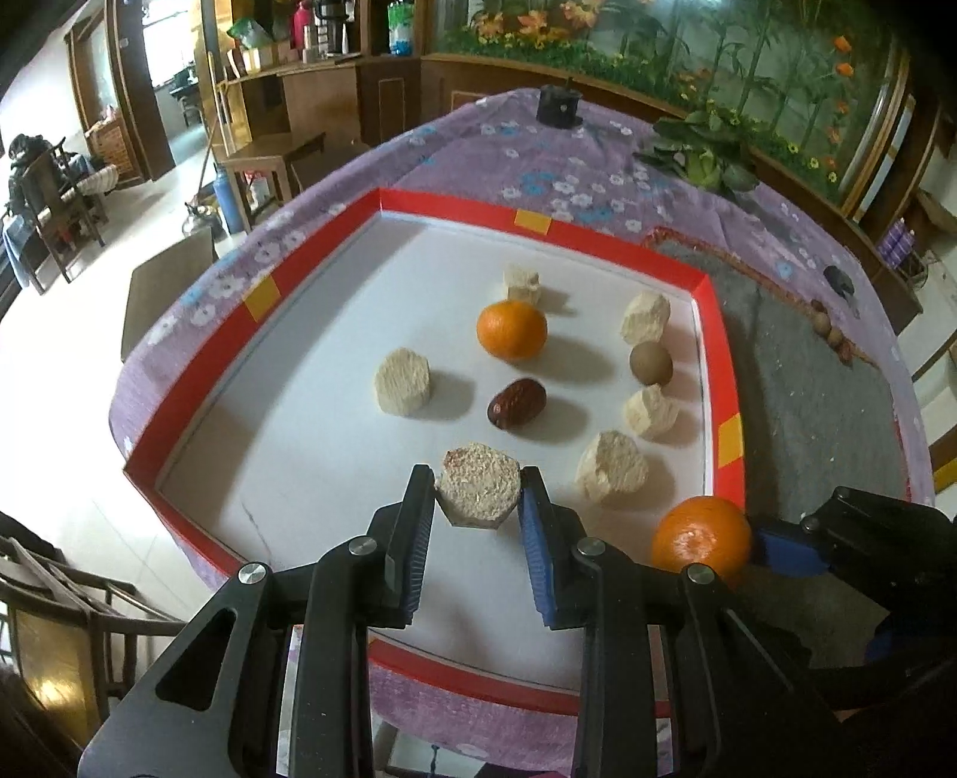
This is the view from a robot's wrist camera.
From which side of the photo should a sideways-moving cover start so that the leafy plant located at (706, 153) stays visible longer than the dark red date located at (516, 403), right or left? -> left
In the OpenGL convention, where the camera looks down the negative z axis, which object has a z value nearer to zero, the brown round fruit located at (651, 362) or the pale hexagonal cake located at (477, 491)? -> the pale hexagonal cake
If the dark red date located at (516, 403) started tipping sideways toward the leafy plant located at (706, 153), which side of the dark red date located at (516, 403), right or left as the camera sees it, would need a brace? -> right
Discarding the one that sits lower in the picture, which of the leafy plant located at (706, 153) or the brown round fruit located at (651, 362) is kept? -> the leafy plant
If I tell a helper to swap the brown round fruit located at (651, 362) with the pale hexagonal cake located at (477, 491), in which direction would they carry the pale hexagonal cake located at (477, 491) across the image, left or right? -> right
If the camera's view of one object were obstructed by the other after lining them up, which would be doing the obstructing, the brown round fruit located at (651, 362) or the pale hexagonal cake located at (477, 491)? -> the pale hexagonal cake
